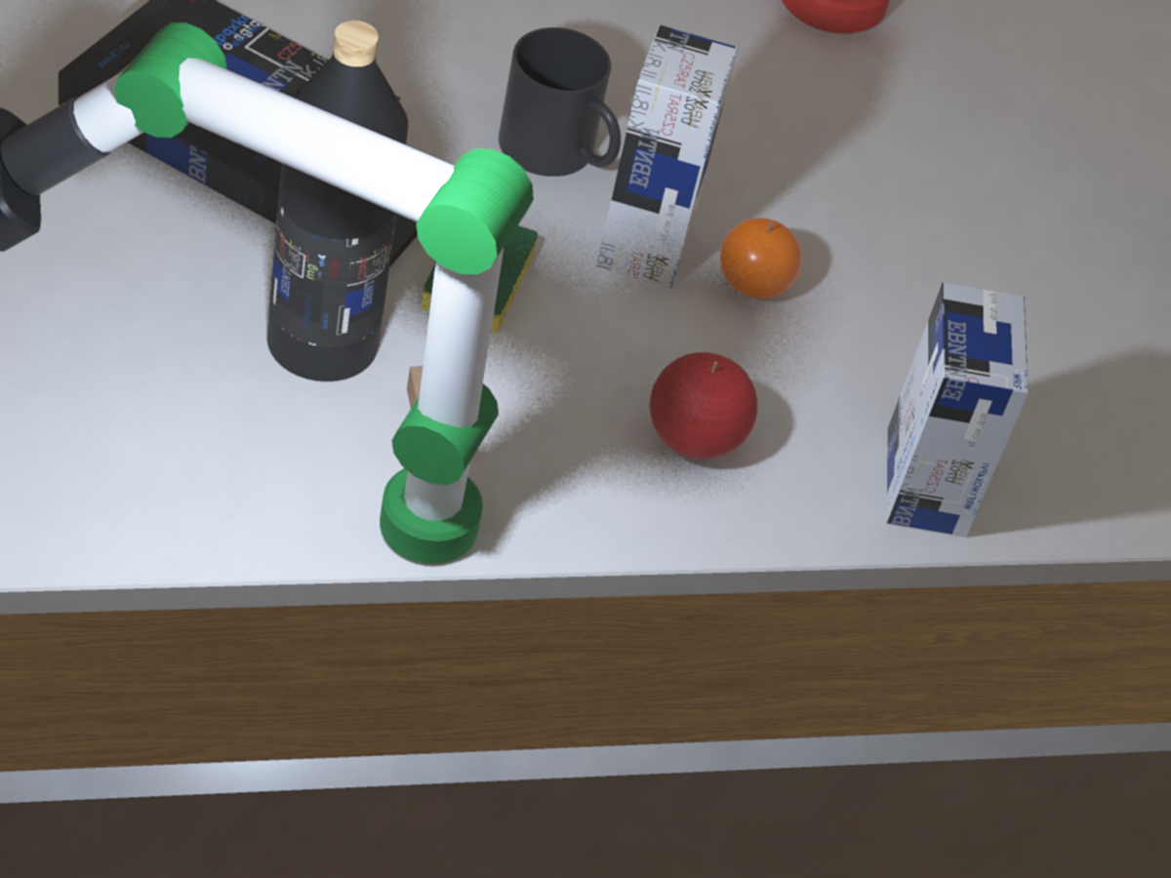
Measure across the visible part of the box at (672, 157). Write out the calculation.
Actual size ≈ 6.8 cm
Endpoints: (623, 145), (707, 167)
Size in pixels = √((707 - 623)² + (167 - 145)²) = 87 px
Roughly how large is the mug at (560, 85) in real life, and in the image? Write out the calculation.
Actual size ≈ 12.5 cm
Endpoints: (560, 27), (560, 176)
Size in pixels = 176 - 27 = 149 px
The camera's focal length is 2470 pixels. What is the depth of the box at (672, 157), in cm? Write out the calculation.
Depth = focal length × actual size / size in pixels = 2470 × 6.8 / 87 = 193.1 cm
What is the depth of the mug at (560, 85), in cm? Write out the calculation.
Depth = focal length × actual size / size in pixels = 2470 × 12.5 / 149 = 207.2 cm
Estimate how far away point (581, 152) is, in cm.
209.2
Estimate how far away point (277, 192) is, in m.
1.989
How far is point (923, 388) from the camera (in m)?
1.847
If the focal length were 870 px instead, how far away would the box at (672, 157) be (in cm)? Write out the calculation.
Depth = focal length × actual size / size in pixels = 870 × 6.8 / 87 = 68.0 cm
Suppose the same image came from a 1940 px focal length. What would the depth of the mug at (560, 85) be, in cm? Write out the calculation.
Depth = focal length × actual size / size in pixels = 1940 × 12.5 / 149 = 162.8 cm
